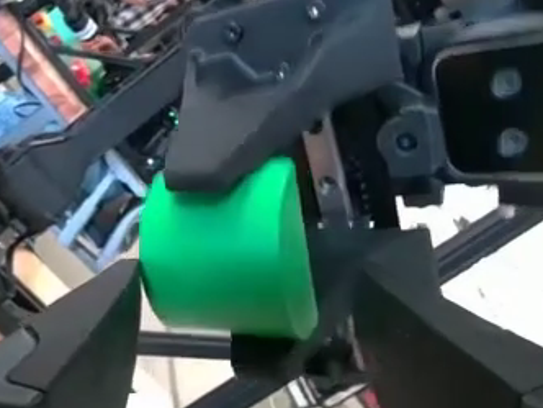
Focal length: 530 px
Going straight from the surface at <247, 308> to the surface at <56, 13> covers one hundred sixty-three centimetres.
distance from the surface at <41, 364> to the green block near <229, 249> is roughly five centimetres
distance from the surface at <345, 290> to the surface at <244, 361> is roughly four centimetres
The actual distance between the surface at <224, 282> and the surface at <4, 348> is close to five centimetres.
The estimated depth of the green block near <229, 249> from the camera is eleven centimetres.
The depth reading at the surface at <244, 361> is twelve centimetres.
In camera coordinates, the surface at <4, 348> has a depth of seven centimetres.
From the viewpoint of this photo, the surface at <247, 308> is eleven centimetres away.
